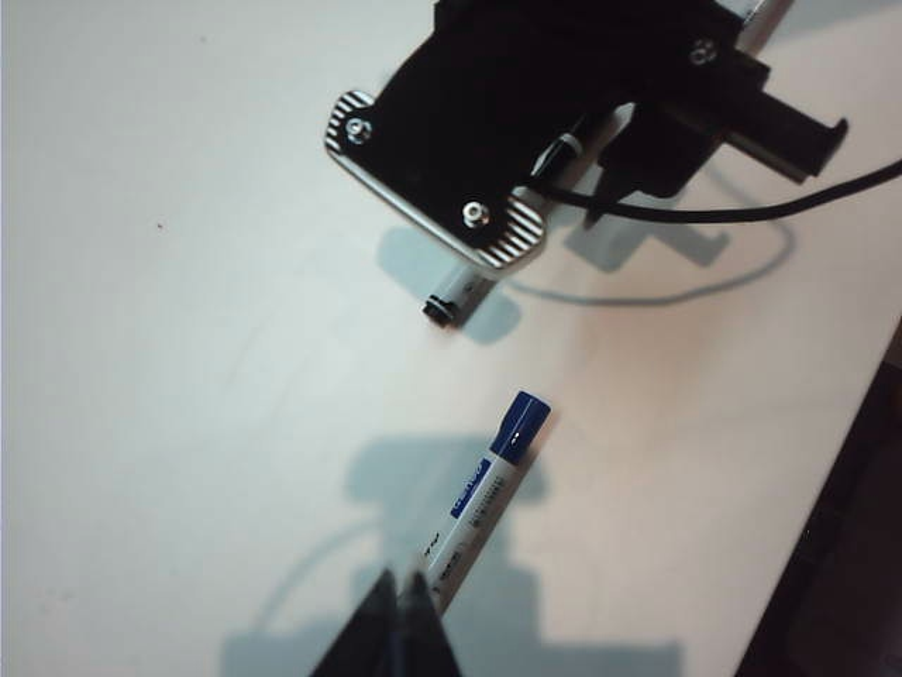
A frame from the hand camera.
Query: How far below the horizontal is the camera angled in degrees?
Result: 73
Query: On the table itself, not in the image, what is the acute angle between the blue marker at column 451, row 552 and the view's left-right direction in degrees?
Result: 58
